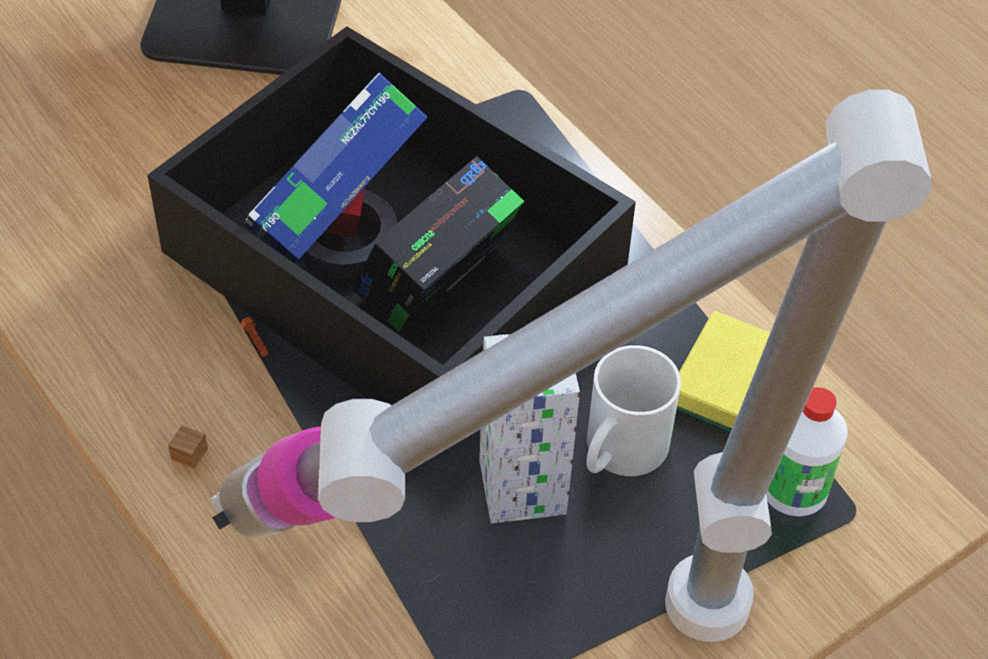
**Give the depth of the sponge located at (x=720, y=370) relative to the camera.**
About 5.8 ft

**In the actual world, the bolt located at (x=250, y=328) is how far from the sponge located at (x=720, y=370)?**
About 1.6 ft

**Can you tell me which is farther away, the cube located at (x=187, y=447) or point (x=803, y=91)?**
Point (x=803, y=91)

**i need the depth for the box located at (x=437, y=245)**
About 5.7 ft

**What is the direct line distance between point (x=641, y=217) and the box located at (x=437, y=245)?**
About 0.9 ft

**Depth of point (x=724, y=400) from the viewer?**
About 5.7 ft

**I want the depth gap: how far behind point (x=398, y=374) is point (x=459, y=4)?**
About 5.6 ft

